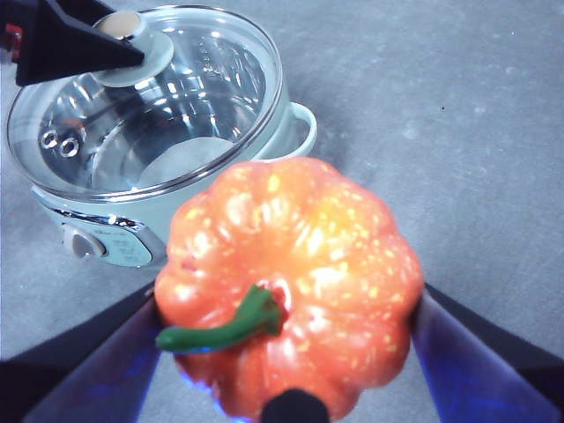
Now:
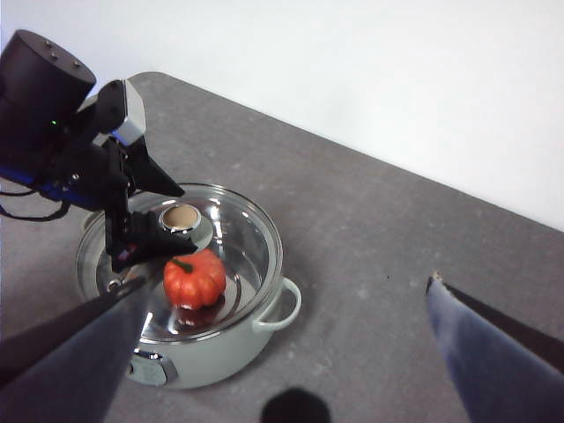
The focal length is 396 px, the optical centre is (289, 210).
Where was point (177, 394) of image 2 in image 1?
hidden
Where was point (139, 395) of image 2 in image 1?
[137, 285]
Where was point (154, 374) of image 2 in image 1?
[132, 249]
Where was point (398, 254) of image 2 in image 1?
[454, 78]
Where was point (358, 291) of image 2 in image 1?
[403, 131]
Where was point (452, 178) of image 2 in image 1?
out of view
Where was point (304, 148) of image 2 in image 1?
out of view
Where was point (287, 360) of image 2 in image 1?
hidden
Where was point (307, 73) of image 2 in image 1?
out of view
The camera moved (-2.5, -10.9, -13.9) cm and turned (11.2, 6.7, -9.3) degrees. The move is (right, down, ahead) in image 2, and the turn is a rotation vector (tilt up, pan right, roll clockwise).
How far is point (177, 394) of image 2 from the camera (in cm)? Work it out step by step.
In image 1: hidden, so can't triangulate
Depth by eye ≈ 49.6 cm
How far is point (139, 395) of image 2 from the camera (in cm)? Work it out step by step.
In image 1: (137, 285)
Lens distortion: small
Corrected for the turn = (137, 285) rotated by (-11.2, -6.7, 9.3) degrees = (53, 343)
Disparity in x = 53 − 139 = -86 px
Pixels from centre = 53 − 289 = -236 px
Depth = (focal length × move right − pixels from centre × move ahead) ÷ disparity = (396 × (-2.5) − (-236) × (-13.9)) ÷ (-86) = (-990 − 3280.4) ÷ (-86) = -4270.4 ÷ (-86) = 49.7 cm
